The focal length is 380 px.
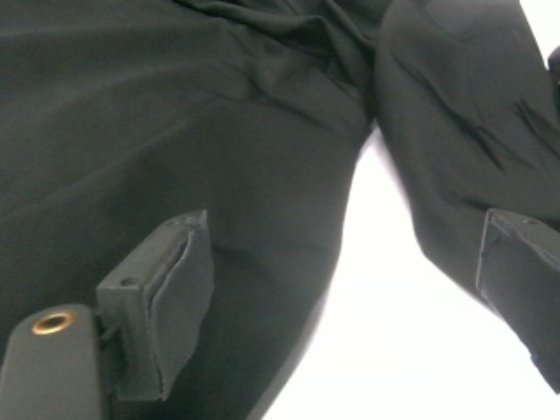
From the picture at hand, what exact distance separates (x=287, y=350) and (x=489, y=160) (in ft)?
0.44

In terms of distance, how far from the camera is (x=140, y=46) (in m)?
0.18

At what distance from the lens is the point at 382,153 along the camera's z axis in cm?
17.2

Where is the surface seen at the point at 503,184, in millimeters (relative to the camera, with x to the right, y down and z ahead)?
(106, -12, 173)

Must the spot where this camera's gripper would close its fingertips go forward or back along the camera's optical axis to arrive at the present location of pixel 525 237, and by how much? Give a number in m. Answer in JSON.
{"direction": "back", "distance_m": 0.036}

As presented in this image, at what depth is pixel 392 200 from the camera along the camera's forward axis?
0.16 m

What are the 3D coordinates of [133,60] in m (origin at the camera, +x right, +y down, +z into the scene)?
(-0.065, -0.067, 0.174)

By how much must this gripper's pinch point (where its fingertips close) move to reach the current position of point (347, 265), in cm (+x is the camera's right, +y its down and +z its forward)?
(0.7, 1.4, 2.9)

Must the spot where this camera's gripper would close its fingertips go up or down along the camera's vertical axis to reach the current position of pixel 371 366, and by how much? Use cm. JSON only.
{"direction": "down", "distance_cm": 4.5}

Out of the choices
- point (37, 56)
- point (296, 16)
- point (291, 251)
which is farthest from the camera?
point (296, 16)

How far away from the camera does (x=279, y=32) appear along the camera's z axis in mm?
196

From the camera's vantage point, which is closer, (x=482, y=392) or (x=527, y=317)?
(x=527, y=317)

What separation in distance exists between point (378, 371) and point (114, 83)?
0.512ft

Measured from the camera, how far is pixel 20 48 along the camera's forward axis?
169 millimetres

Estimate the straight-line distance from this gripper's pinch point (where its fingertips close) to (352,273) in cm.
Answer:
3.3

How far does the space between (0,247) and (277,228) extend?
0.262 feet

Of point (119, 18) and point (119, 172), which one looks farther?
point (119, 18)

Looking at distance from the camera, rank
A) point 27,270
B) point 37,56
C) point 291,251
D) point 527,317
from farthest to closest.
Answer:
point 37,56, point 291,251, point 27,270, point 527,317

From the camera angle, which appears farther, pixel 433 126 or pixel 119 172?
pixel 433 126

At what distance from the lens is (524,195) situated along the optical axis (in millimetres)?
171

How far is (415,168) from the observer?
164mm

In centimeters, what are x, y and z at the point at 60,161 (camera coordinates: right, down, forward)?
(-7.8, -1.7, 14.1)

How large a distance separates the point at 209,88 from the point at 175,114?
2.3 centimetres

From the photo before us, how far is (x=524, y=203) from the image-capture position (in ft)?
0.56

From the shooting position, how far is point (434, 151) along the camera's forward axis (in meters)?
0.17

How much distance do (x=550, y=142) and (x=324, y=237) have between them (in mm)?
143

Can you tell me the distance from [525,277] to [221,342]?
0.252 feet
